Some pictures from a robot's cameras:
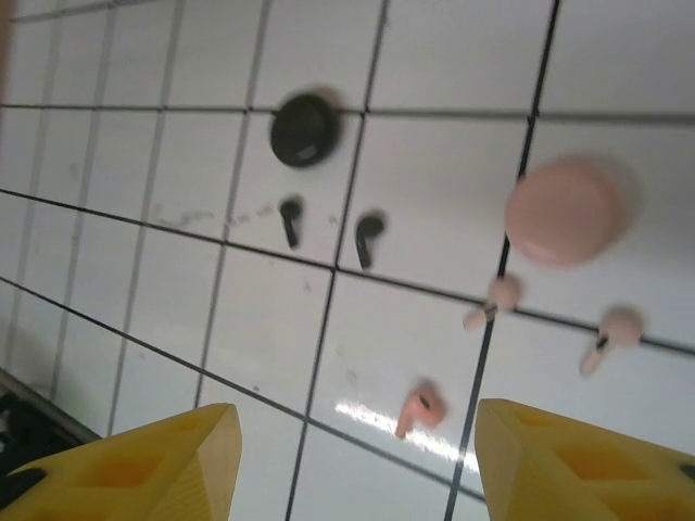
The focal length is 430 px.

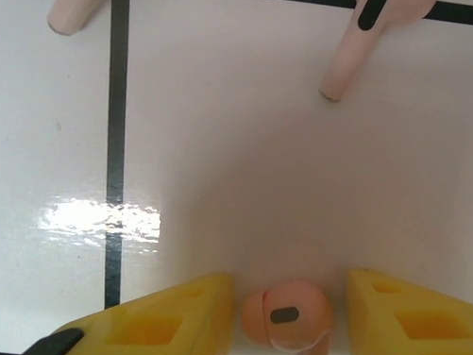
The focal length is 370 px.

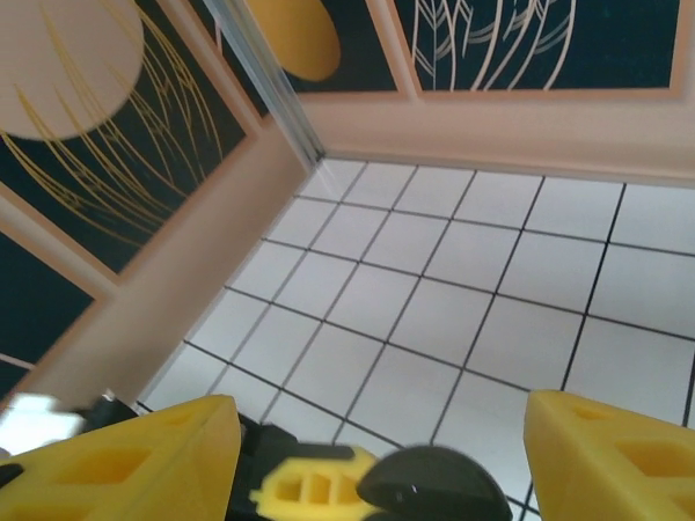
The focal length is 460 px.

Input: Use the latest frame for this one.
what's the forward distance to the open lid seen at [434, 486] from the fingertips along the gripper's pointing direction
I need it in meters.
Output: 0.020
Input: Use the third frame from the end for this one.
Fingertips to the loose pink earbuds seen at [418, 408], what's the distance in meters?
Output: 0.149
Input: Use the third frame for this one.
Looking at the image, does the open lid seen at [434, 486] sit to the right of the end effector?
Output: Yes.
